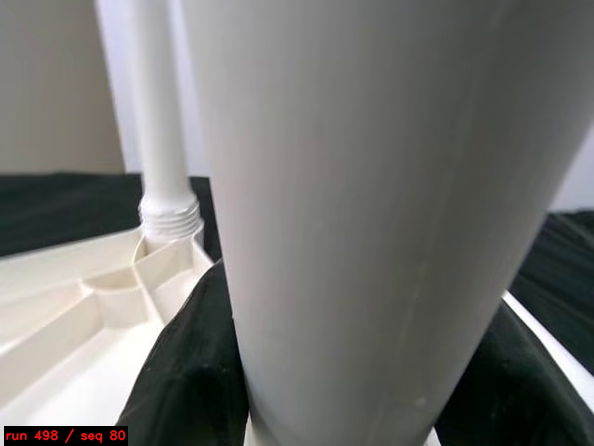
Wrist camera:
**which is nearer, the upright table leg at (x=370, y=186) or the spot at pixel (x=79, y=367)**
the upright table leg at (x=370, y=186)

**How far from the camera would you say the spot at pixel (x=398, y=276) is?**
53 millimeters

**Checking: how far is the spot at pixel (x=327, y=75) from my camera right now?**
41 millimeters

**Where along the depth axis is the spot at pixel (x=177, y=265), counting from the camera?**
389 millimeters

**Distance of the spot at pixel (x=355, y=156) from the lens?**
44 millimeters

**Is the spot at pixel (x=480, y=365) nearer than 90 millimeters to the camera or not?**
yes

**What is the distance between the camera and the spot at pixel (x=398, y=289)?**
54 millimeters

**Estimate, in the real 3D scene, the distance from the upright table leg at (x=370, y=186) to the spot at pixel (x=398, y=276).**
15 millimeters

